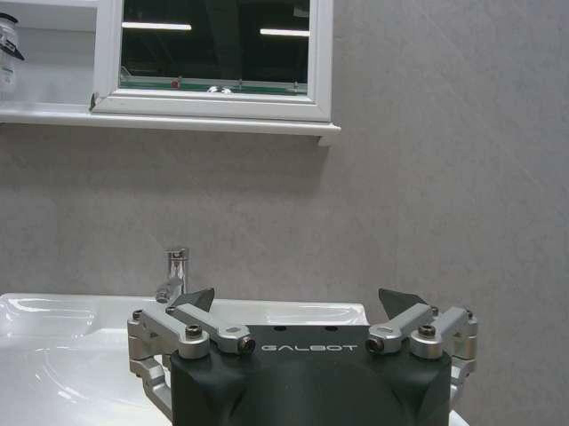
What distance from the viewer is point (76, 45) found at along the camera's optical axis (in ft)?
2.582

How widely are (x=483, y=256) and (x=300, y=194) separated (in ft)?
1.473

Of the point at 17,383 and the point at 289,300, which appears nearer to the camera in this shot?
the point at 17,383

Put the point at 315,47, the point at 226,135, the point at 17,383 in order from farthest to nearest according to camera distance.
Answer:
the point at 226,135
the point at 315,47
the point at 17,383

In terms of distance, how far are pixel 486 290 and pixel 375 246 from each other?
0.917ft

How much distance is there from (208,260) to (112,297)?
224 millimetres

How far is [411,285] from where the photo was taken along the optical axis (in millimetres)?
791

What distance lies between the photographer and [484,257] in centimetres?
79.4

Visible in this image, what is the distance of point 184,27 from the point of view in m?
0.712

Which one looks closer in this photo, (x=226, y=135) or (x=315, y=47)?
(x=315, y=47)

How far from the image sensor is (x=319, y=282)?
2.581 ft

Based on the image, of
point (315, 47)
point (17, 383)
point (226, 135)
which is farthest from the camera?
point (226, 135)

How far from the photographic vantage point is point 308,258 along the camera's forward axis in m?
0.787

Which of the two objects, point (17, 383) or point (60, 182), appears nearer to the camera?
point (17, 383)

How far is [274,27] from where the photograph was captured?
0.717m

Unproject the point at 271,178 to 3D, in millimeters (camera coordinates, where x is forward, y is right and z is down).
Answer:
(789, -18, -84)

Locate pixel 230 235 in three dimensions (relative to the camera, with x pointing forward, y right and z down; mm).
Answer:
(784, -110, 45)

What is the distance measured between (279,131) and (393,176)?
0.958ft

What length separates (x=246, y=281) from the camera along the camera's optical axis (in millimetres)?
782

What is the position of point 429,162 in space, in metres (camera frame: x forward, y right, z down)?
(0.798, 0.349, -0.123)

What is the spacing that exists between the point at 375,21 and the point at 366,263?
1.857 ft

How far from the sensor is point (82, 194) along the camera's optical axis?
0.778 meters

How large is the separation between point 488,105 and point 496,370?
0.619 m
